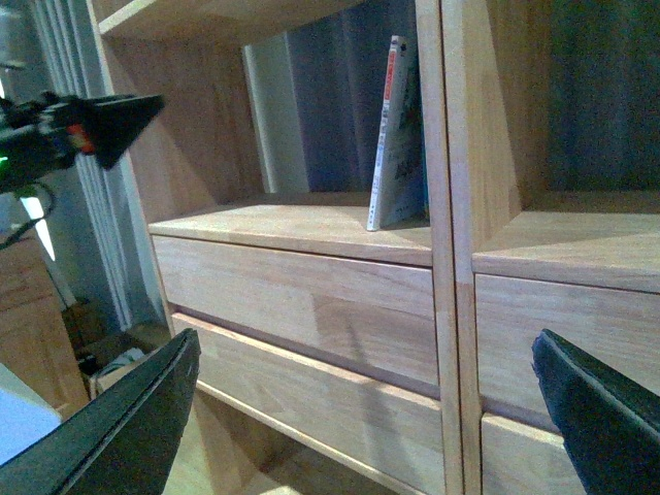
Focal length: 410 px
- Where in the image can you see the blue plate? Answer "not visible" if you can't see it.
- not visible
- Let me know the depth of the point at <606, 400>. Reply in plain English.
- I'd say 77 millimetres.
- Where in the image can you see a booklet? Answer "not visible" if you can't see it.
- <391, 135>
